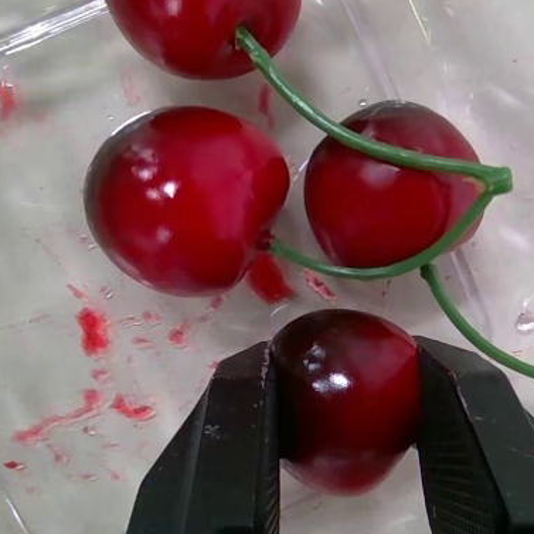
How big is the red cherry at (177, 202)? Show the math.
Physical size ≈ 3.0 cm
Endpoints: (139, 279), (223, 112)
Size in pixels = √((223 − 139)² + (279 − 112)²) = 187 px
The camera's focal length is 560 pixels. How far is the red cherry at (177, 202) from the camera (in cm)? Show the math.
Depth = focal length × physical size ÷ size in pixels = 560 × 3.0 ÷ 187 = 9.0 cm
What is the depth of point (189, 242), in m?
0.086
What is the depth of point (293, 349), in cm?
8.9
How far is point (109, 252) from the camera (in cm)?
9.3
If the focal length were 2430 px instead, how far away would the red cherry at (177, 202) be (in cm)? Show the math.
Depth = focal length × physical size ÷ size in pixels = 2430 × 3.0 ÷ 187 = 39.0 cm
